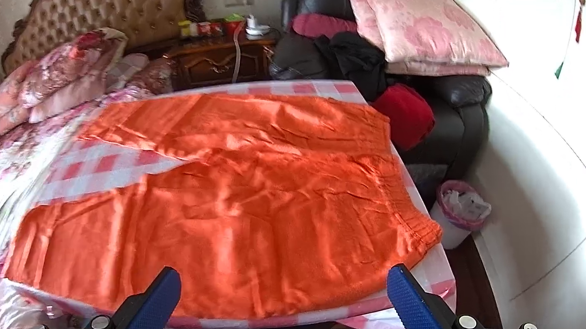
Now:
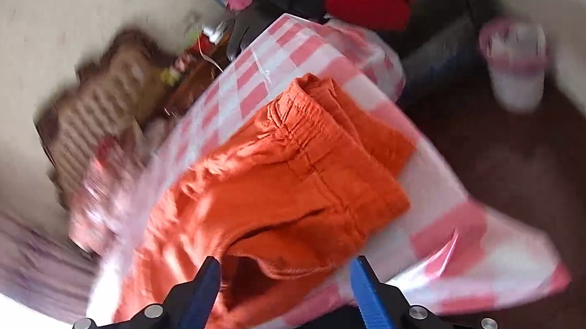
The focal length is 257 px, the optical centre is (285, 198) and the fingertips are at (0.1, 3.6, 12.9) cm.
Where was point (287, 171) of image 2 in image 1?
[386, 212]
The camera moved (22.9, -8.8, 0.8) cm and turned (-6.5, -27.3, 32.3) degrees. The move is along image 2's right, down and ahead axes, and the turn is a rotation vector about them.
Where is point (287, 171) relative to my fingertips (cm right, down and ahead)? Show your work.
In image 1: (386, 212)
Lens distortion: small
With the camera's turn undone = (386, 212) rotated by (6.5, 27.3, -32.3) degrees = (550, 60)
Parallax in x = 550 − 287 = 263 px
Pixels from centre = 550 − 285 = 265 px
Depth = (focal length × move right − pixels from centre × move ahead) / parallax = (257 × 22.9 − 265 × 0.8) / 263 = (5885.3 − 212) / 263 = 5673.3 / 263 = 21.6 cm
Right of the camera = (x − centre x) × depth / focal length = (287 − 285) × 21.6 / 257 = 0.2 cm
Down from the camera = (y − centre y) × depth / focal length = (171 − 198) × 21.6 / 257 = -2.3 cm
From the fingertips = (right, down, depth) − fingertips = (0.2, -2.3, 21.6) − (0.1, 3.6, 12.9) = (0.1, -5.9, 8.7) cm
Would the fingertips close on that exact spot? no
